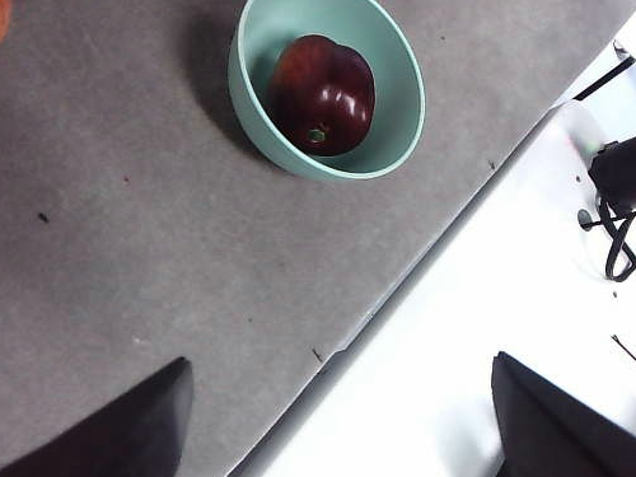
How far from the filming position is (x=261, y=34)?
344 millimetres

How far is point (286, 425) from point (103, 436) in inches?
9.34

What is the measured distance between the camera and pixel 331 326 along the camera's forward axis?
0.34m

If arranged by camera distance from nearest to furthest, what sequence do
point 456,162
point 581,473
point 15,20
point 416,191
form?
point 581,473
point 15,20
point 416,191
point 456,162

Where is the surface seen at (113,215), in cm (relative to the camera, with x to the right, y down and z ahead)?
(-10.1, -1.1, 29.1)

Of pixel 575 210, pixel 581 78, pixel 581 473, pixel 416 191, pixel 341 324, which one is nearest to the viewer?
pixel 581 473

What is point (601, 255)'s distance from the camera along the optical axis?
49.6 centimetres

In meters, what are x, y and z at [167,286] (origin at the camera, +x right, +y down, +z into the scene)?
(-0.076, 0.024, 0.297)

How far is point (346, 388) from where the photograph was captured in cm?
33.9

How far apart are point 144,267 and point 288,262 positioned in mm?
81

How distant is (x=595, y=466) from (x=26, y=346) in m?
0.25

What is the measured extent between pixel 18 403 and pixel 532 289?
0.35m

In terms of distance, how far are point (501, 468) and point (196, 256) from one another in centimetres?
24.9

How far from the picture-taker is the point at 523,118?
485mm

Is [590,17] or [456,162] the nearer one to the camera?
[456,162]

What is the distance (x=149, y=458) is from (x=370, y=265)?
0.27 metres

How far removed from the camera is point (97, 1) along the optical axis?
0.31 m

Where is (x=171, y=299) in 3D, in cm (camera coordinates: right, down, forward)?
(-7.4, 3.1, 29.7)

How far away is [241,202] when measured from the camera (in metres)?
0.33

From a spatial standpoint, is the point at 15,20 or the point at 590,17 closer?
the point at 15,20

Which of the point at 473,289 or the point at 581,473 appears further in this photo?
the point at 473,289

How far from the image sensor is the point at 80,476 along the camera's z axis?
8.2 centimetres

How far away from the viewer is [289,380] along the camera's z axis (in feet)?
1.05
